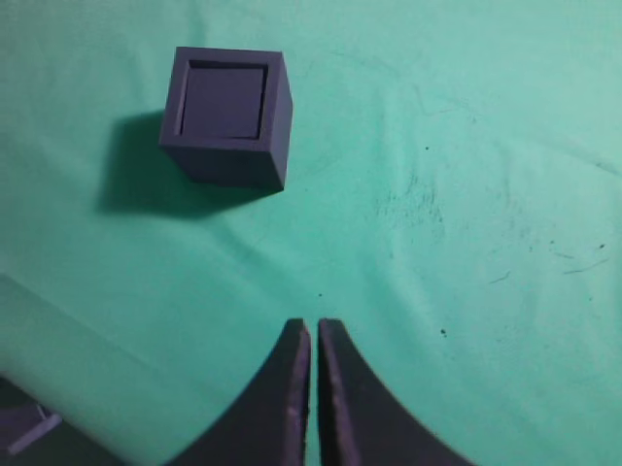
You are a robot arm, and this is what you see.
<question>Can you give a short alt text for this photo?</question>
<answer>A dark box-shaped object sits on a green surface above the tips of a gripper.</answer>
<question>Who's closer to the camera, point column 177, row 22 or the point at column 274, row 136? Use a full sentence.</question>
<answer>In the depth comparison of point column 177, row 22 and the point at column 274, row 136, the closer one is the point at column 274, row 136.</answer>
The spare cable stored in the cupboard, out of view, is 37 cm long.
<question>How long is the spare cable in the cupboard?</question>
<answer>The spare cable in the cupboard is 37 cm long.</answer>
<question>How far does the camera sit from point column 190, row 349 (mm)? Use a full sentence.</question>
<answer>From where the picture was taken, point column 190, row 349 is about 373 millimetres away.</answer>
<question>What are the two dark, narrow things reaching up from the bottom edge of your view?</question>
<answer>The gripper's fingers</answer>
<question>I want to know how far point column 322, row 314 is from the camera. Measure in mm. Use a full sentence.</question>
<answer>The camera depth at point column 322, row 314 is 376 millimetres.</answer>
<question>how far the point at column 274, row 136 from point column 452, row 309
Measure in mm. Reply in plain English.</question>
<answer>Straight-line distance, the point at column 274, row 136 to point column 452, row 309: 191 millimetres.</answer>
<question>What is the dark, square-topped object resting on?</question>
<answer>A green surface with dark marks</answer>
